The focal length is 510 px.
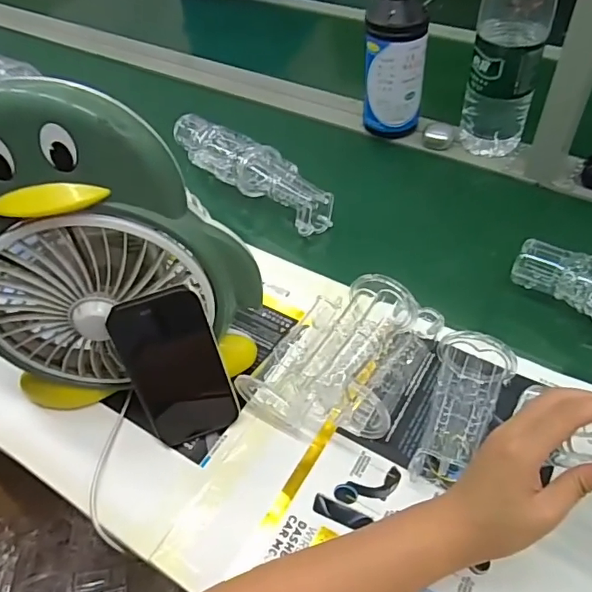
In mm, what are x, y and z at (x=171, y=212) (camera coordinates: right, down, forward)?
(-96, -65, 404)

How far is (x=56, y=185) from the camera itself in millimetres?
363

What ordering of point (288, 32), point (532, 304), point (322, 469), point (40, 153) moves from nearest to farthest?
point (40, 153) → point (322, 469) → point (532, 304) → point (288, 32)

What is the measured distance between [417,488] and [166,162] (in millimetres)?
335

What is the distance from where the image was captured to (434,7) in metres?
1.14

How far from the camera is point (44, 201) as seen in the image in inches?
14.44

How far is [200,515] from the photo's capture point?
441 mm

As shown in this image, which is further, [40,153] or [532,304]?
[532,304]

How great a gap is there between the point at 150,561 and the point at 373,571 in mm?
190

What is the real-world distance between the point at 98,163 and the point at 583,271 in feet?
1.54

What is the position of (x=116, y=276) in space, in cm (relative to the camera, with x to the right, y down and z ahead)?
(-16.5, -1.8, 47.9)

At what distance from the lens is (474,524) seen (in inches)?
12.73

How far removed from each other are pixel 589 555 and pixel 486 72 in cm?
57.1

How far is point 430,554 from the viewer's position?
0.33 m

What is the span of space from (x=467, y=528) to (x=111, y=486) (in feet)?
1.01

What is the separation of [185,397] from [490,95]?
572mm

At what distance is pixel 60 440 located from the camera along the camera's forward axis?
49.8 centimetres

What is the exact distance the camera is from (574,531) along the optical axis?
1.266ft

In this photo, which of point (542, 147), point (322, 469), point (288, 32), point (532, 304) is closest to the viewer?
point (322, 469)

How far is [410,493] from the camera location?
428mm

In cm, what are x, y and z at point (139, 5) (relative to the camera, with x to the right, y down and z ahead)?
(-64.7, -120.5, 216.3)

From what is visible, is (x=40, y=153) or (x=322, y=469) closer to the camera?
(x=40, y=153)

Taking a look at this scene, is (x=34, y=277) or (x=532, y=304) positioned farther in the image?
(x=532, y=304)
